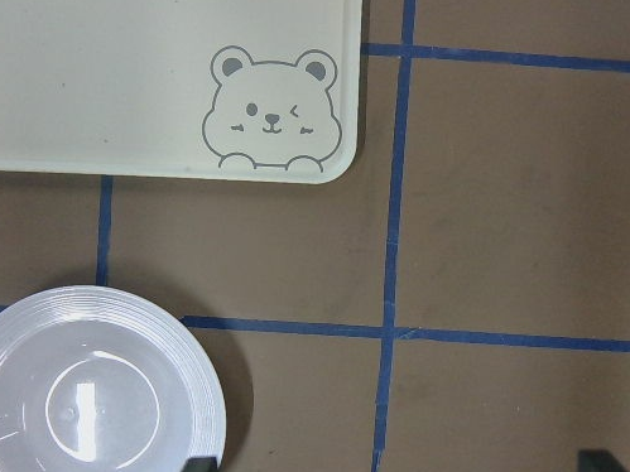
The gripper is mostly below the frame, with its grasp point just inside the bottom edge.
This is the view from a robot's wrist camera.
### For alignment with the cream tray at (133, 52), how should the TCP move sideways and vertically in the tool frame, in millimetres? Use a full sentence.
195 millimeters to the left and 189 millimeters up should do it.

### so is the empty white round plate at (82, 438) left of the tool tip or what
yes

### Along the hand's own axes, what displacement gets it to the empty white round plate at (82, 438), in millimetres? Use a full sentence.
The gripper should go 243 millimeters to the left, 137 millimeters down and 328 millimeters forward.

